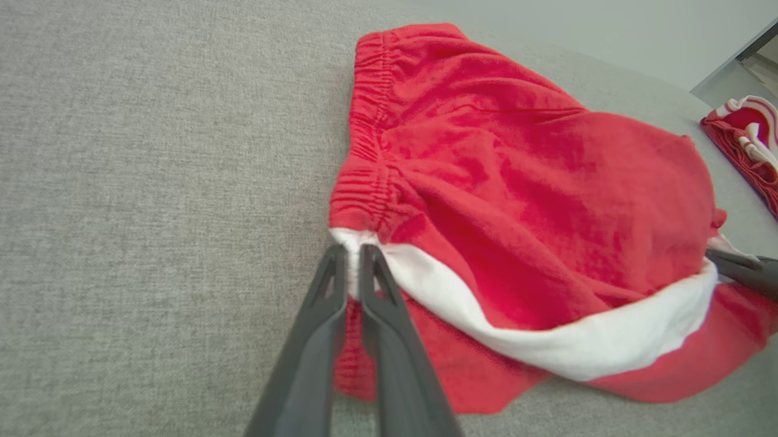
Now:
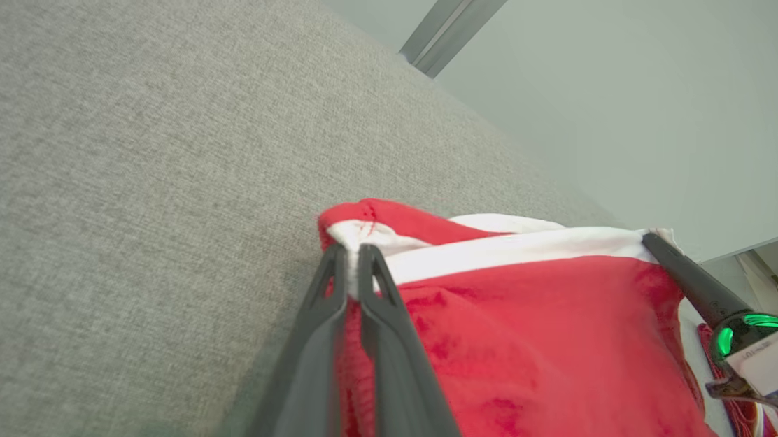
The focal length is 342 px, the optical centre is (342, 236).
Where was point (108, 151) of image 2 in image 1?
[120, 109]
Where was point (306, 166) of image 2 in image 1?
[275, 79]
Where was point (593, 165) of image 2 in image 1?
[557, 22]
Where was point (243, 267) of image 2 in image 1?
[255, 158]
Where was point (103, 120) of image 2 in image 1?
[107, 91]
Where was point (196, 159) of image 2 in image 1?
[187, 96]
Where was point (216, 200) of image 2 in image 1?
[214, 120]
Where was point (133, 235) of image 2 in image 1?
[164, 158]
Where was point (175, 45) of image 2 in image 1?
[134, 25]
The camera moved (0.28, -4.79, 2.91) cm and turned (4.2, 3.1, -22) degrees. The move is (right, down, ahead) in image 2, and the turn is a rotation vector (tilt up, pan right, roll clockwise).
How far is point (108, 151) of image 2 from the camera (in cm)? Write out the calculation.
Same point in image 1: (120, 109)
Lens distortion: small
With the camera's turn undone = (120, 109) rotated by (-4.2, -3.1, 22) degrees = (161, 56)
Disparity in y = 56 - 151 = -95 px
Pixels from centre = 56 - 236 = -180 px
Depth = (focal length × move down - pixels from centre × move ahead) / disparity = (342 × (-4.79) - (-180) × 2.91) / (-95) = (-1638.18 - (-523.8)) / (-95) = -1114.38 / (-95) = 11.7 cm
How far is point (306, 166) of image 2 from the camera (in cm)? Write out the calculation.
Same point in image 1: (275, 79)
Lens distortion: small
With the camera's turn undone = (275, 79) rotated by (-4.2, -3.1, 22) degrees = (316, 90)
Disparity in y = 90 - 166 = -76 px
Pixels from centre = 90 - 236 = -146 px
Depth = (focal length × move down - pixels from centre × move ahead) / disparity = (342 × (-4.79) - (-146) × 2.91) / (-76) = (-1638.18 - (-424.86)) / (-76) = -1213.32 / (-76) = 16.0 cm
